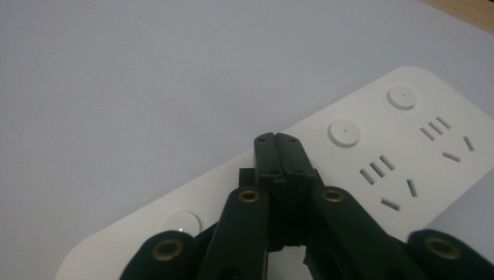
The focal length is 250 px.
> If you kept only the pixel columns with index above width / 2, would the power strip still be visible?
Yes
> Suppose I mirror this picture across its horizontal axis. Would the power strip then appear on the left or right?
Right
